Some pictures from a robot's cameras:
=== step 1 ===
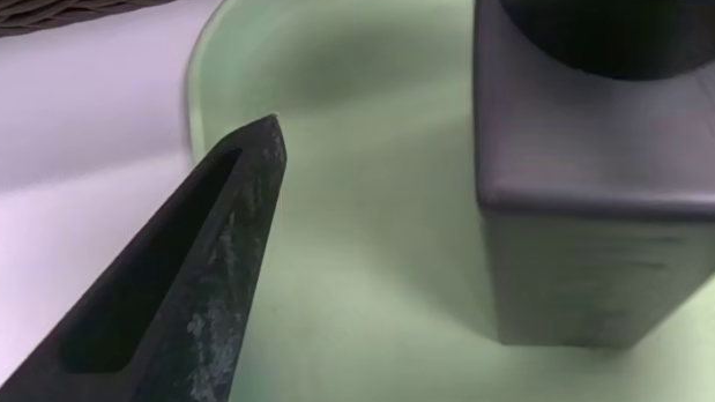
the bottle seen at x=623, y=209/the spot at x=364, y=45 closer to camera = bottle seen at x=623, y=209
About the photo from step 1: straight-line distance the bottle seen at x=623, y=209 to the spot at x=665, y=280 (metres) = 0.03
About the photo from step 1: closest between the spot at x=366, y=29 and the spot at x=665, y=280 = spot at x=665, y=280
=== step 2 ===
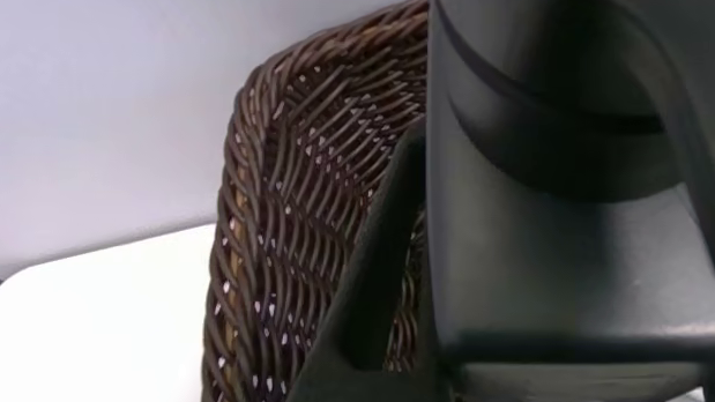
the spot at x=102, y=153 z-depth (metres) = 0.37
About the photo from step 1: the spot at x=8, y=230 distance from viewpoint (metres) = 0.21
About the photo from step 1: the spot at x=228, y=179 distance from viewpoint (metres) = 0.11
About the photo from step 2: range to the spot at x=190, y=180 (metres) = 0.39
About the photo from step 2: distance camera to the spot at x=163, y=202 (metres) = 0.40
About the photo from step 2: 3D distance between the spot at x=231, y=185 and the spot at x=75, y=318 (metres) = 0.20
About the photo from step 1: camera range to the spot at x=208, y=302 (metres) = 0.10
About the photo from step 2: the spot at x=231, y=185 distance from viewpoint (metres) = 0.27
